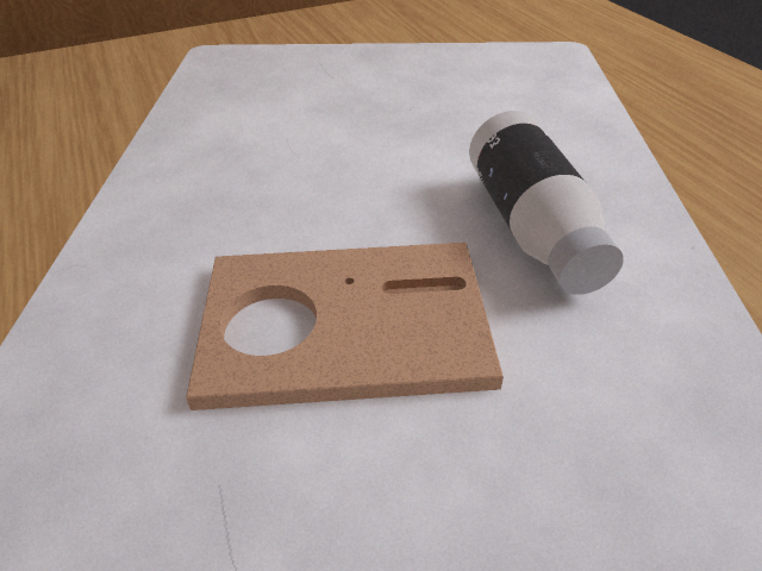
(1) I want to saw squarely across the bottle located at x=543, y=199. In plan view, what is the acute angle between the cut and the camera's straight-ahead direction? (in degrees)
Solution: 79 degrees
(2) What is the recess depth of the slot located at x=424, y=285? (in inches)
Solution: 0.2 inches
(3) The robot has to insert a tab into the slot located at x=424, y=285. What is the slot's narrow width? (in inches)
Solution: 0.4 inches
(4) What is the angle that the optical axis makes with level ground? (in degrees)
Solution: 44 degrees
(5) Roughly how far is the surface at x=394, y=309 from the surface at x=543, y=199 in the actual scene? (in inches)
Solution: 3.4 inches
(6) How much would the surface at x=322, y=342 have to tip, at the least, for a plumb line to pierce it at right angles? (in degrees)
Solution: 0 degrees
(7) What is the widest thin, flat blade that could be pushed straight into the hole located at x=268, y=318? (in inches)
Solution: 1.7 inches
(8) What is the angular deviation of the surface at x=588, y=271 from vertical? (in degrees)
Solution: 0 degrees
